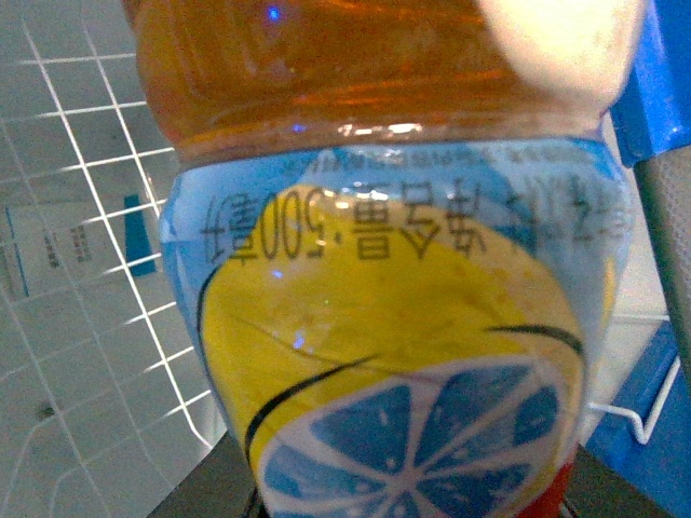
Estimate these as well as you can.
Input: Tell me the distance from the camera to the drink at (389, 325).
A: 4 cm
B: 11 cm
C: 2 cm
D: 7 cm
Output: D
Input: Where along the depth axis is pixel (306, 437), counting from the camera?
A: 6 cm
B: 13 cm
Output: A
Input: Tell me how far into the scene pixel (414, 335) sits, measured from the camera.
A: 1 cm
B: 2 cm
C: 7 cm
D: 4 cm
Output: C
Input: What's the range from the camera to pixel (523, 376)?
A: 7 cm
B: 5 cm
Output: A
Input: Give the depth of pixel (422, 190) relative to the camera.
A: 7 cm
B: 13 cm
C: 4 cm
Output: A
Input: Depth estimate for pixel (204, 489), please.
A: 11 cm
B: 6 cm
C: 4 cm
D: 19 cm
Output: B
